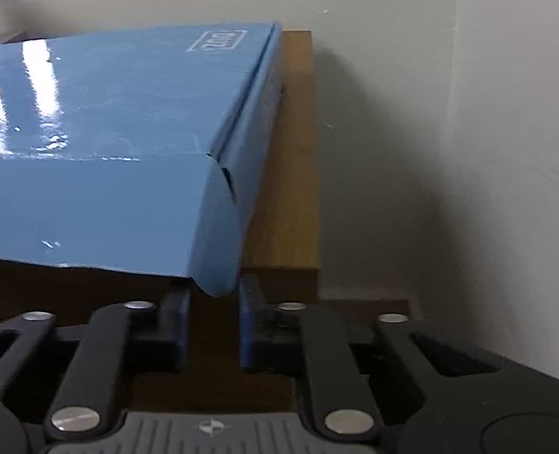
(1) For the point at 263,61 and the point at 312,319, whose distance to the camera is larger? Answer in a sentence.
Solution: Of the point at 263,61 and the point at 312,319, the more remote from the camera is the point at 263,61.
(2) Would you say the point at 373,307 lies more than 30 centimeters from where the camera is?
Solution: Yes
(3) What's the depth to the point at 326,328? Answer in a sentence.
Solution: The distance between the lens and the point at 326,328 is 8.8 centimeters.
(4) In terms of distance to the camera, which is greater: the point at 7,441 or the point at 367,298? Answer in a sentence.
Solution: Given the point at 7,441 and the point at 367,298, the farther one from the lens is the point at 367,298.
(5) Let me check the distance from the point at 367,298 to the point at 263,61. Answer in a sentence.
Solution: The distance separating the point at 367,298 and the point at 263,61 is roughly 63.1 centimeters.
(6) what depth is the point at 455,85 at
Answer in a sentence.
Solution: The point at 455,85 appears at a camera distance of 57.3 centimeters.
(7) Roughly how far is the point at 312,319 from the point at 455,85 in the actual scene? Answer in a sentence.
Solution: Between the point at 312,319 and the point at 455,85, the distance is 57.1 centimeters.
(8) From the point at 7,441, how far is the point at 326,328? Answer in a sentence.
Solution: The vector from the point at 7,441 to the point at 326,328 has a length of 5.9 centimeters.
